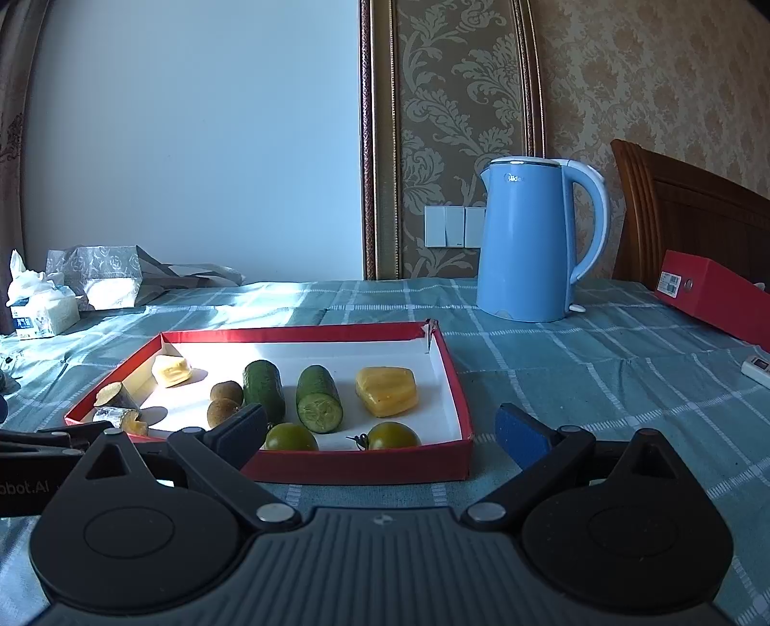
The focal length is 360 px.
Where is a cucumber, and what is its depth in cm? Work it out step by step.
Position in the image: (319, 409)
Opposite edges: (296, 405), (338, 393)
Size in the image = √((338 − 296)² + (405 − 393)²) = 44 px
Actual size ≈ 3.2 cm
Distance = focal length × actual size ÷ size in the image = 360 × 3.2 ÷ 44 = 26.2 cm
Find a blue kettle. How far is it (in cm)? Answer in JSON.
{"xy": [530, 270], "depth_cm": 46.2}
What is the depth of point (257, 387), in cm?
26.5
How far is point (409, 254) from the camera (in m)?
0.762
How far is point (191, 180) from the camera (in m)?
0.767
